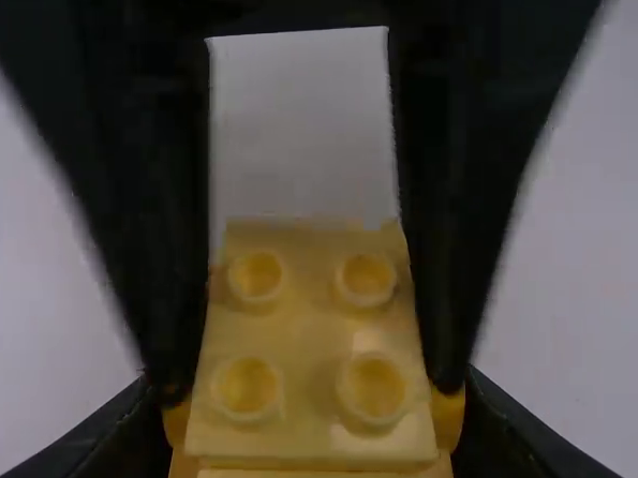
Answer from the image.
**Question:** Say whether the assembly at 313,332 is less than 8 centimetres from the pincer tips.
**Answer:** Yes.

